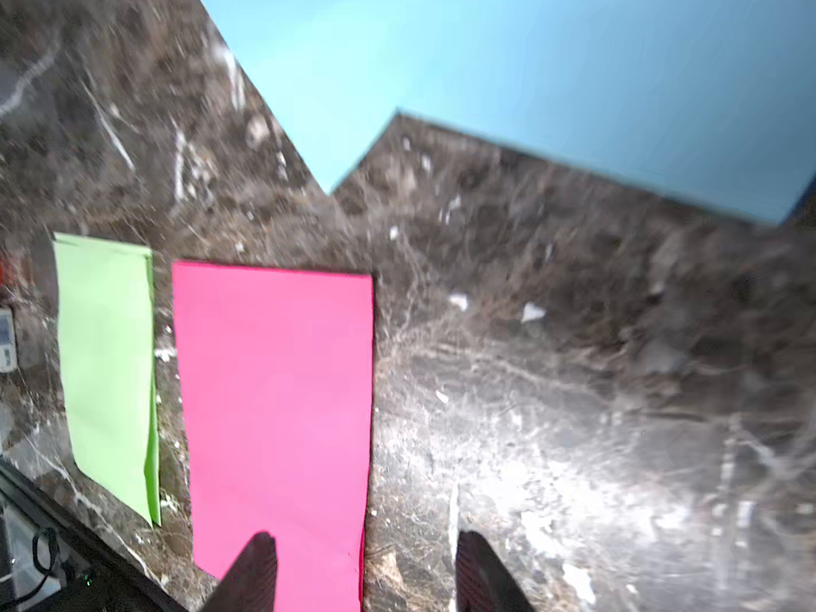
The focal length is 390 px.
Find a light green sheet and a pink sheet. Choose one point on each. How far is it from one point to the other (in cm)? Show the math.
Light green sheet: at (107, 338), depth: about 31.8 cm
Pink sheet: at (273, 331), depth: about 21.8 cm
Offset in the image plane: about 15.8 cm
Depth offset = 31.8 - 21.8 = 10.0 cm
Straight-line distance = sqrt(offset in the image plane^2 + depth offset^2) = sqrt(15.8^2 + 10.0^2) = 18.7 cm
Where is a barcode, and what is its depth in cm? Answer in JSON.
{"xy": [3, 326], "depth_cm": 42.2}
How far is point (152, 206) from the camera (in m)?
0.266
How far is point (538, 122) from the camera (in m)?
0.137
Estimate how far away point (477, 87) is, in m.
0.146
